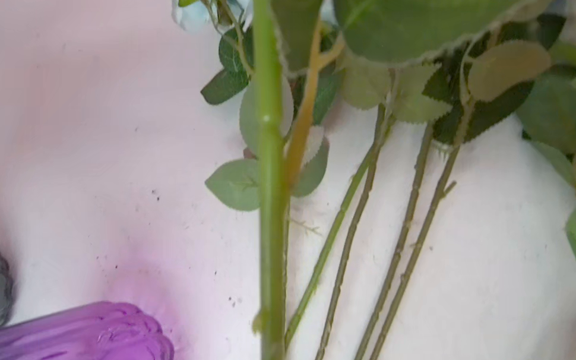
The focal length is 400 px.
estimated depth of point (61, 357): 197 millimeters
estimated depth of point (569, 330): 210 millimeters
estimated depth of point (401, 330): 234 millimeters
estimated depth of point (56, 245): 332 millimeters
